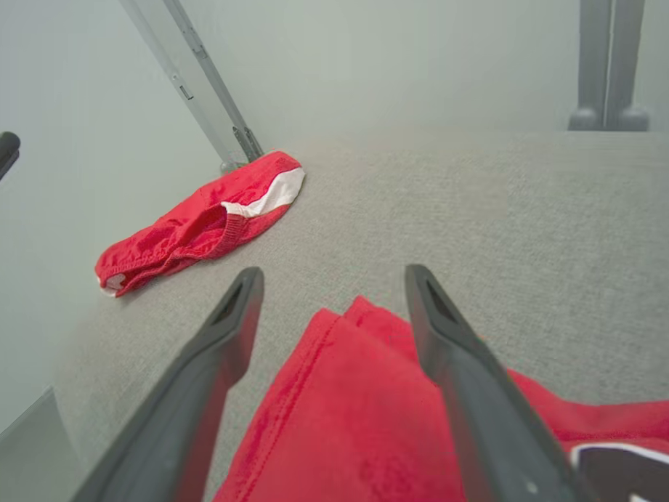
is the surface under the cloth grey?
yes, it's grey
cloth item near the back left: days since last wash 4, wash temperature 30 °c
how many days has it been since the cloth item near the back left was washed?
4 days
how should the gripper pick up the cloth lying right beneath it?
pinch a raised fold and lift gently
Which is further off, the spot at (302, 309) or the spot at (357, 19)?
the spot at (357, 19)
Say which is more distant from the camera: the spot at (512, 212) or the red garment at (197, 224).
the red garment at (197, 224)
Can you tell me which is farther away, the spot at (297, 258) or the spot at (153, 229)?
the spot at (153, 229)
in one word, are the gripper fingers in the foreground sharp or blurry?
blurry
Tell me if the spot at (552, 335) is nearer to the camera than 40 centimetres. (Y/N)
Y
